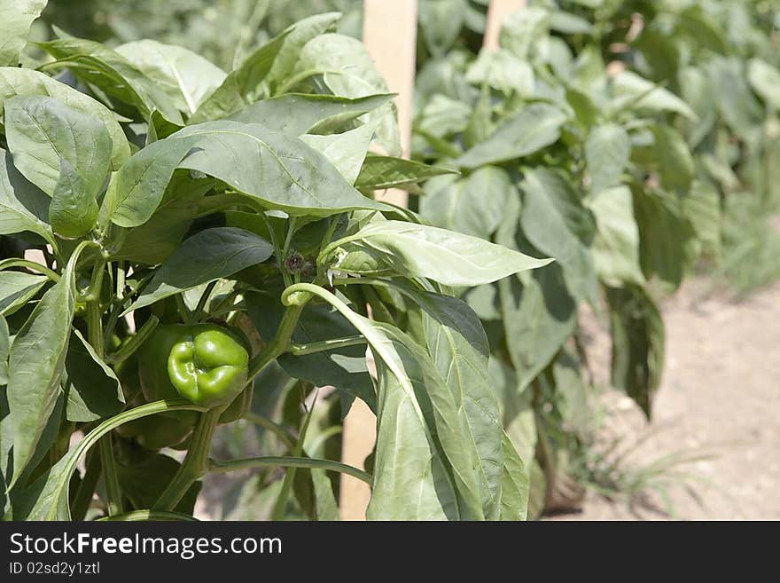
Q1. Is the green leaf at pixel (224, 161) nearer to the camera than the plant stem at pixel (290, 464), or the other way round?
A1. the green leaf

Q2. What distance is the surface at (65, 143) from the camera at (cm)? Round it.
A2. 77cm

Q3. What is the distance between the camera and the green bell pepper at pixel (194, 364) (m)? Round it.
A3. 0.81m

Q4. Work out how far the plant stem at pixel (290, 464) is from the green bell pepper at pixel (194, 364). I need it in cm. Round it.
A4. 11cm

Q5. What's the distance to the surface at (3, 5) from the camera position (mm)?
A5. 867mm

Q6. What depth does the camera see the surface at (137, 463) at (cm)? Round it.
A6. 98cm

